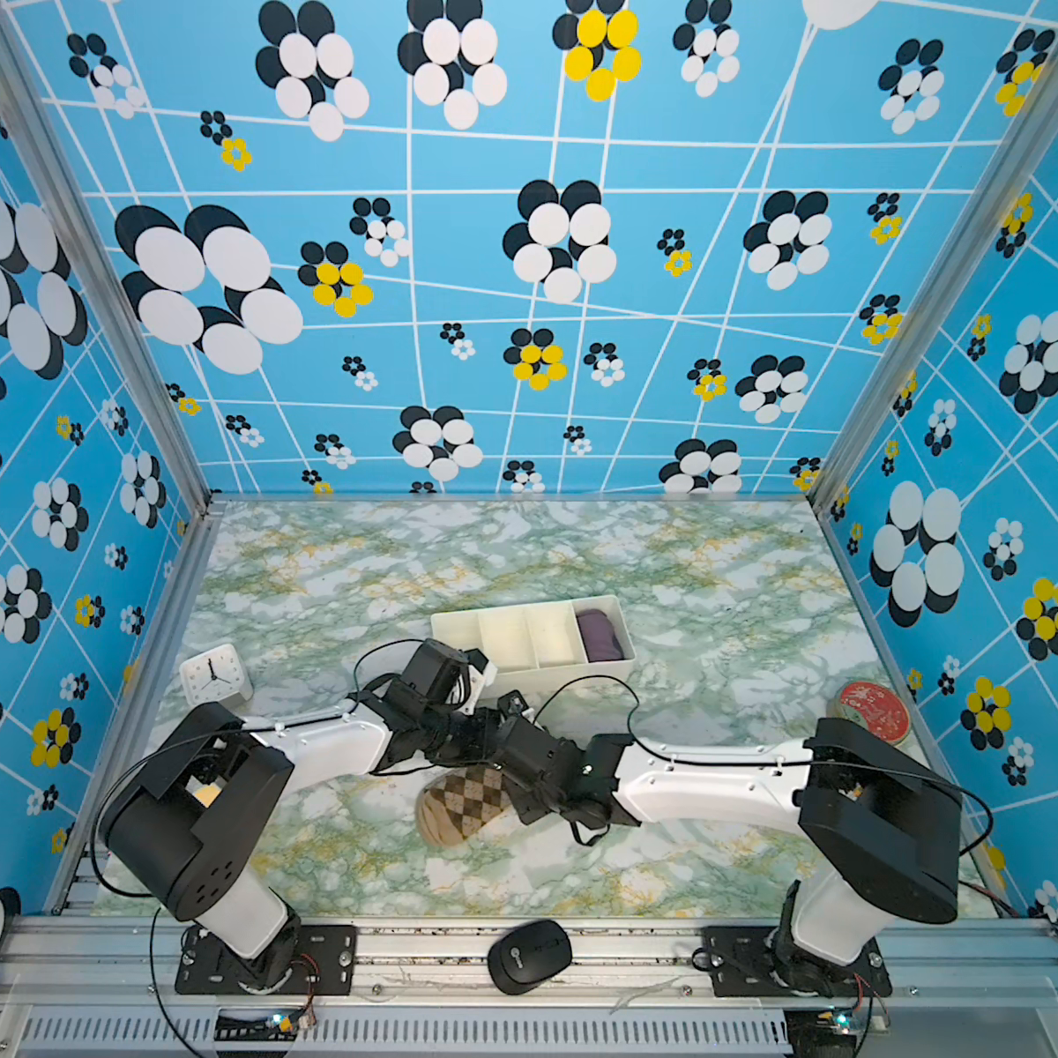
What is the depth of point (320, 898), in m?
0.798
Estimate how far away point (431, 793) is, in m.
0.864
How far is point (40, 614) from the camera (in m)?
0.824
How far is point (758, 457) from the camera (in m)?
1.192
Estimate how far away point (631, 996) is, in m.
0.727
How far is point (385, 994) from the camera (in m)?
0.739
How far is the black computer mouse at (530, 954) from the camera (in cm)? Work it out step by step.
Opposite edges: (490, 973), (569, 934)
Real size ≈ 10.2 cm
Apparent size = √((569 − 490)² + (973 − 934)²) = 88 px
Focal length ≈ 650 px
Depth = focal length × real size / apparent size = 650 × 10.2 / 88 = 75.3 cm
